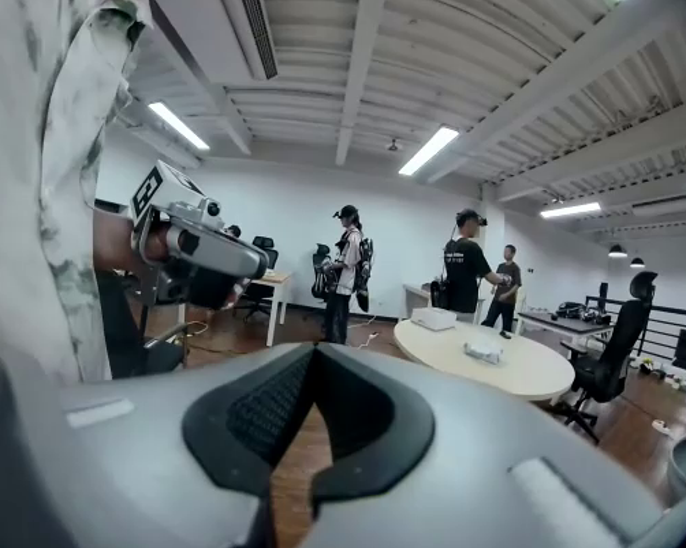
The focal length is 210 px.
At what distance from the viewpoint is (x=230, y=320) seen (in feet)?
8.458

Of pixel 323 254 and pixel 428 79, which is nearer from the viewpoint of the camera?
pixel 428 79

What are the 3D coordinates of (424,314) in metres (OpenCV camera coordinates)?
(0.521, 0.267, 1.305)

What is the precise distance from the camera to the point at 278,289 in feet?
6.864

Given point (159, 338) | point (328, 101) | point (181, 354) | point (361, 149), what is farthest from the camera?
point (361, 149)

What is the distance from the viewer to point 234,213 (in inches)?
133.93

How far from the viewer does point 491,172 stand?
3.290 m

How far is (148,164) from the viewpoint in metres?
2.577

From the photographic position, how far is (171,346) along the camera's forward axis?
0.996 m

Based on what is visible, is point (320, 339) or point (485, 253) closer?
point (320, 339)

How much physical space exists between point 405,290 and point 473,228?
2371 mm

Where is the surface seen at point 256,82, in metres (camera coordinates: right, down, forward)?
(-0.967, -2.230, 1.661)

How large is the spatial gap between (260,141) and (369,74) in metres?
2.534

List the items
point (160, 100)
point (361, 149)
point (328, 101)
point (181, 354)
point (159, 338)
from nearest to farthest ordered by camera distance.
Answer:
point (159, 338) < point (181, 354) < point (160, 100) < point (328, 101) < point (361, 149)

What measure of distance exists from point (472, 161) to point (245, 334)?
4.446m

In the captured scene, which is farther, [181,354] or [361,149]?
[361,149]

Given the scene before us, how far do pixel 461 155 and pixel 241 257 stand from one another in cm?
332.4

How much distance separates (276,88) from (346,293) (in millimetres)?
2565

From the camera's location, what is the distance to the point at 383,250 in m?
3.765

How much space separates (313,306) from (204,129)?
3.845m

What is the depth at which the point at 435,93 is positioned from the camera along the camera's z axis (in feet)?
5.553

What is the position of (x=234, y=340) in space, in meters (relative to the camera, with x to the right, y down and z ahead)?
(-1.187, 0.779, 2.088)

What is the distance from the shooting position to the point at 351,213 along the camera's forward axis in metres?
2.193
